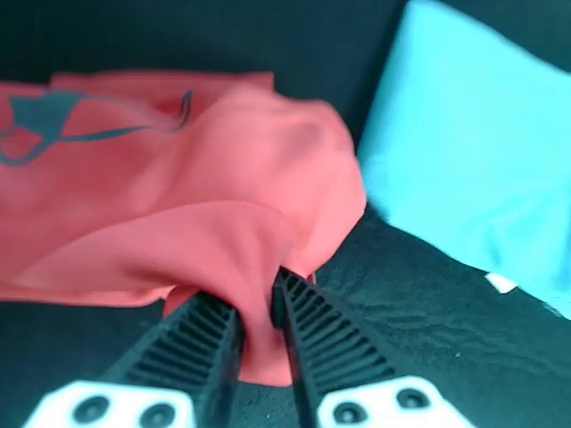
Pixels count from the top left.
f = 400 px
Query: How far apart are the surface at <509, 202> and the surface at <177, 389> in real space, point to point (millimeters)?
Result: Looks like 217 mm.
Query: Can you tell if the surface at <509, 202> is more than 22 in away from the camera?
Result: No
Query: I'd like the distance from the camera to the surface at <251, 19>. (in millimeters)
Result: Its depth is about 231 mm.
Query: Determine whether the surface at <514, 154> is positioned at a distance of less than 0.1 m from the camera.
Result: No
